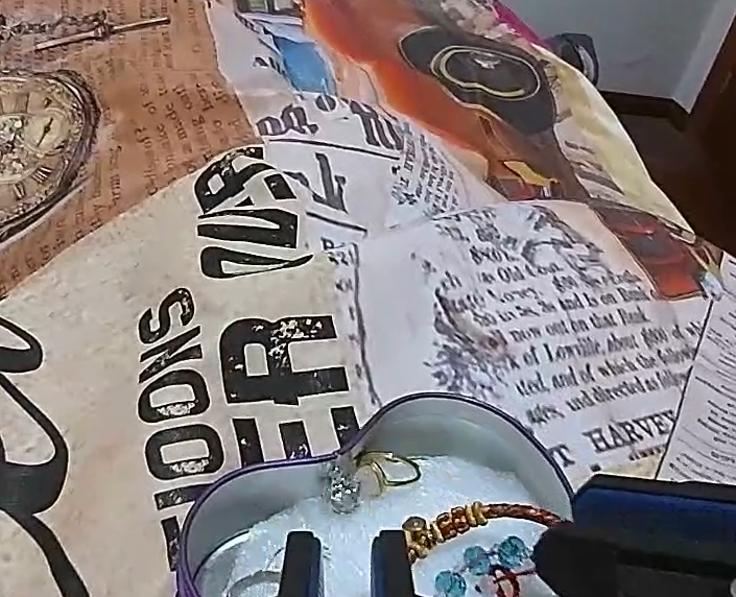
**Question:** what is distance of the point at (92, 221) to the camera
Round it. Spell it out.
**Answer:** Thirty-three centimetres

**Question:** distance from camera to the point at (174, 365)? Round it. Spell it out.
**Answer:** Nineteen centimetres

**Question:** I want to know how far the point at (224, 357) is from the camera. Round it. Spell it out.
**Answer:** Twenty centimetres

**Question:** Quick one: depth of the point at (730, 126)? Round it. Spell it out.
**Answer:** One hundred eighty-two centimetres

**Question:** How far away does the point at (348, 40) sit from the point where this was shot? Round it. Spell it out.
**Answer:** Fifty-seven centimetres

